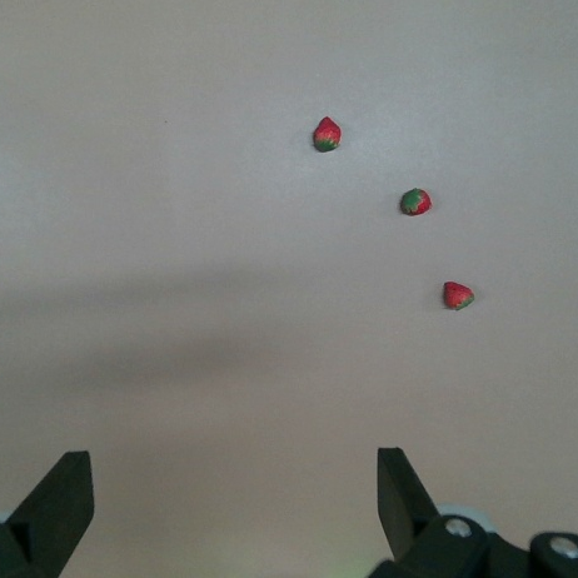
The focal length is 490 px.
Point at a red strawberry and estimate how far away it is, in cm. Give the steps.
Position in the image: (329, 133)
Edges: (327, 116), (327, 150)
Apparent span = 150 − 116 = 34 px
True span ≈ 3.9 cm
Distance from the camera = focal length × true span / apparent span = 490 × 3.9 / 34 = 56.2 cm
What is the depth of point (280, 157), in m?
0.597
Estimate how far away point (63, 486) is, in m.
0.130
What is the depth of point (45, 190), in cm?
60.9
